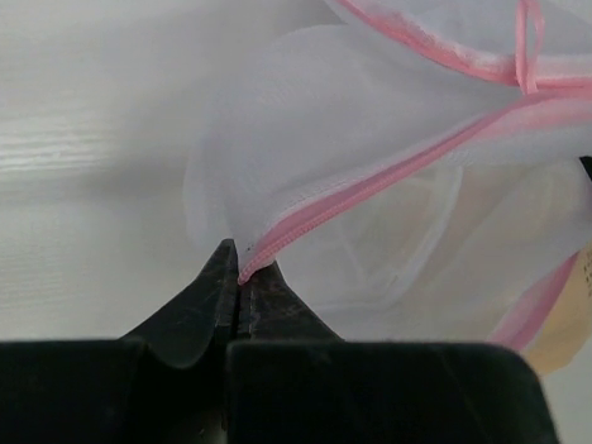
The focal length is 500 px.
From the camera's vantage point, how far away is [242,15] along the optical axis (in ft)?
0.95

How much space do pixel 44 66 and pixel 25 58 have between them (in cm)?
1.0

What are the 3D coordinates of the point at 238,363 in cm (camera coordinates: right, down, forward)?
(-0.4, 1.0, 3.4)

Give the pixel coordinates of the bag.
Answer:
(363, 89)

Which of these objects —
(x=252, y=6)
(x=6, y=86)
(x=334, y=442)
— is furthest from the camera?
(x=252, y=6)

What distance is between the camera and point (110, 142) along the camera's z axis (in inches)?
10.74

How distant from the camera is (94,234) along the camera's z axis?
275 millimetres

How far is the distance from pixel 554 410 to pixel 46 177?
0.40m

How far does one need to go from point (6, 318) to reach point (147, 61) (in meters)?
0.16

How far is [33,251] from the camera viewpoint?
0.868 feet

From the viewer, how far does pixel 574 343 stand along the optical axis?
349mm

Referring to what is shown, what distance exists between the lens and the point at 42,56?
0.26 m

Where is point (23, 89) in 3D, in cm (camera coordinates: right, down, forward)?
(-14.8, -7.2, 25.5)

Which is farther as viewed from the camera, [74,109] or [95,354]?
[74,109]

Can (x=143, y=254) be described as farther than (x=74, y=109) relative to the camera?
Yes

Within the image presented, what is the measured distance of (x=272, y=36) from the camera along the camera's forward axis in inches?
11.74

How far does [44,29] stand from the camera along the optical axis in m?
0.26
